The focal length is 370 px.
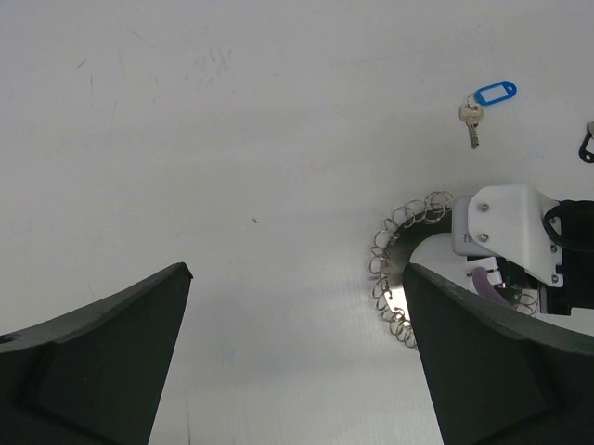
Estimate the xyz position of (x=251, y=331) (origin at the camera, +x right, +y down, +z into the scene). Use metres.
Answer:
(-0.048, 0.103, 0.364)

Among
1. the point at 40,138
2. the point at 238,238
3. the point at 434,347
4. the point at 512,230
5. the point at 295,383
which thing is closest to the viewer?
the point at 434,347

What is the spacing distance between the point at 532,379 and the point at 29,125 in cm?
52.2

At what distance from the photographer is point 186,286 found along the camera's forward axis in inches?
5.76

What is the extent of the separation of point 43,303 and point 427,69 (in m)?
0.49

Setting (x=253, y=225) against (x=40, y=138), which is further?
(x=40, y=138)

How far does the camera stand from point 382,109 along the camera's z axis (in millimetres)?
408

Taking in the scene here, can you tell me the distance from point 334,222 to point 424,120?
15.4 centimetres

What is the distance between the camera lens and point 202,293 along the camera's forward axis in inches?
14.67

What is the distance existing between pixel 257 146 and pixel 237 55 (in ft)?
0.40

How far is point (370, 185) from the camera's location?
391 millimetres

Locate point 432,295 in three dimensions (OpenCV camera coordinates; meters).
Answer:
(0.044, 0.022, 0.119)

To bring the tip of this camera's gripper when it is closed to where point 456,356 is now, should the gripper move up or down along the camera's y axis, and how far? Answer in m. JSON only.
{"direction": "down", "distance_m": 0.019}

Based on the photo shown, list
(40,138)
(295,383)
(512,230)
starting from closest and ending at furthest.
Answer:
(512,230) → (295,383) → (40,138)

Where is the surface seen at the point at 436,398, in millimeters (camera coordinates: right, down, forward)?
(44, 55, 116)

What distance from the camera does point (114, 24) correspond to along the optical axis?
1.450ft

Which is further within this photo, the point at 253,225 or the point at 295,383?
the point at 253,225

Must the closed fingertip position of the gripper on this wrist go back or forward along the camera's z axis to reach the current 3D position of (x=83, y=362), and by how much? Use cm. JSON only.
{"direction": "back", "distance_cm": 7.1}

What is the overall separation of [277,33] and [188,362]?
1.252 feet

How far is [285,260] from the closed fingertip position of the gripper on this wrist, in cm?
22.8

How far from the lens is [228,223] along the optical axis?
0.39 metres

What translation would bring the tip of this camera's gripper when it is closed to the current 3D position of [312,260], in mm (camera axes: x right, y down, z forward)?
(15, 17, 226)

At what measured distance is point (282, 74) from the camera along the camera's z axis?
42.1 centimetres

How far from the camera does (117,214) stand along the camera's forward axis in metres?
0.39

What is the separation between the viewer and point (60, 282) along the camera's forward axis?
0.38 metres

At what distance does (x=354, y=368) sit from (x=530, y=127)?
1.062ft

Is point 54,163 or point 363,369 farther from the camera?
point 54,163
